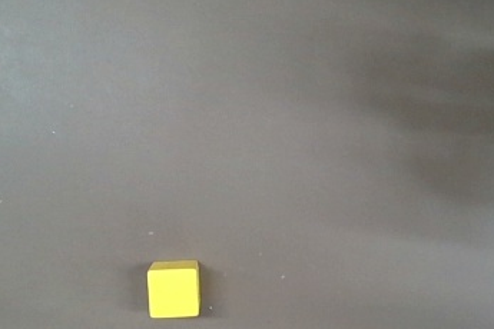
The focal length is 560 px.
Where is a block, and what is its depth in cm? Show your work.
Position in the image: (172, 278)
Edge pixels: (148, 289), (199, 289)
Size in the image = 199 − 148 = 51 px
Physical size ≈ 5.2 cm
Depth = focal length × physical size ÷ size in the image = 560 × 5.2 ÷ 51 = 57.1 cm
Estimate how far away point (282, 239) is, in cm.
60.5
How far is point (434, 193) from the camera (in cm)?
60.0
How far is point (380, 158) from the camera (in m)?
0.597
